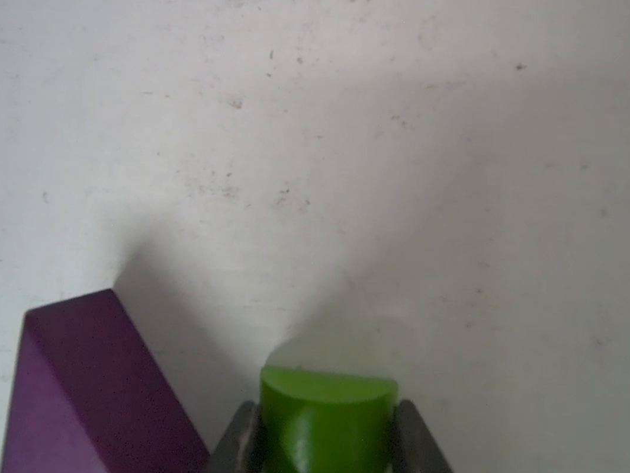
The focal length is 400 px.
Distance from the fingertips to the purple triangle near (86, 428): 5.3 cm.
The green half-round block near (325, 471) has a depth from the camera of 8.5 cm.
